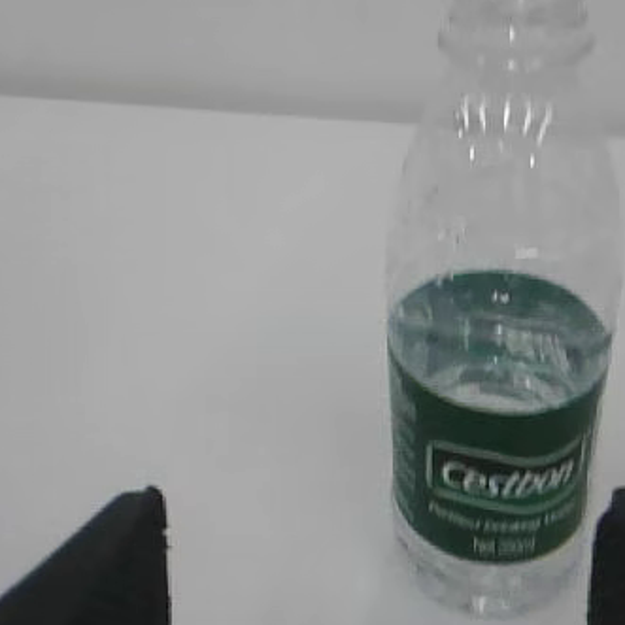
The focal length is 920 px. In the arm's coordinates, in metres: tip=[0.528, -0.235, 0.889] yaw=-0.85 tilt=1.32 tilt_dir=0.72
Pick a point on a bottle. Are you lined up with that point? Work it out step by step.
Bottle: pixel (501, 403)
Spot straight below the gripper: below the image
Offset right in the image ≈ 0.032 m
Offset up in the image ≈ 0.081 m
Image right, in the arm's axes = (cos(yaw), sin(yaw)) = (cos(-0.85), sin(-0.85)) = (0.660, -0.751)
Image up, in the arm's axes = (-sin(yaw), cos(yaw)) = (0.751, 0.660)
Move = offset right × image right + offset up × image up = 0.032 × (0.660, -0.751) + 0.081 × (0.751, 0.660) = (0.082, 0.029) m
New position = tip + move = (0.528, -0.235) + (0.082, 0.029) = (0.610, -0.206) m
Length of the move = √(0.082² + 0.029²) = 0.087 m
Lined up (within 0.02 m)? 0.087 ≥ 0.02, so no
